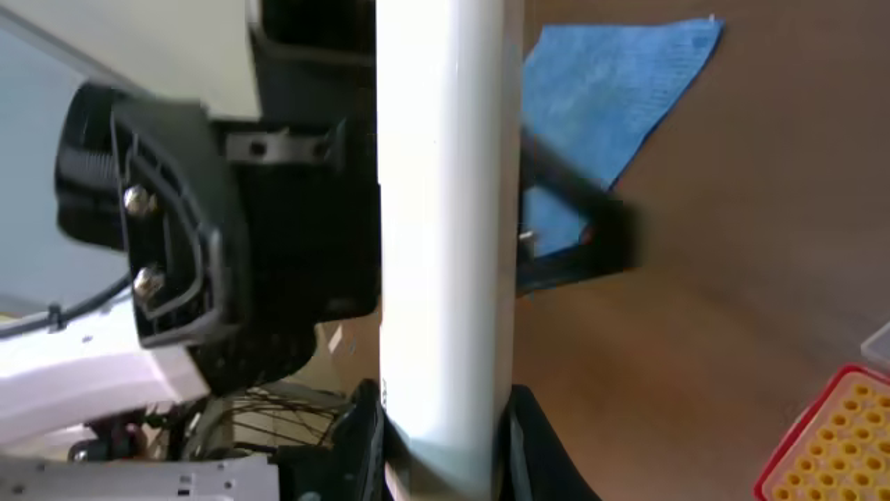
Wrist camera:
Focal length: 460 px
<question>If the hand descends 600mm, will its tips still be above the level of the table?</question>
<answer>nope</answer>
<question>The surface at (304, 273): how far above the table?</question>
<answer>294mm</answer>
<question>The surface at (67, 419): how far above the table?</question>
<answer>326mm</answer>
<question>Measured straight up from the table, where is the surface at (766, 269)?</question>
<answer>0mm</answer>
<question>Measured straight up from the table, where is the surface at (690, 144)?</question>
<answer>0mm</answer>
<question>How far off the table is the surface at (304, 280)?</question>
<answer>293mm</answer>
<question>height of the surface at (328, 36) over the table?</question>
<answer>322mm</answer>
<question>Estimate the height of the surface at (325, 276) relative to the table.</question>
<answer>287mm</answer>
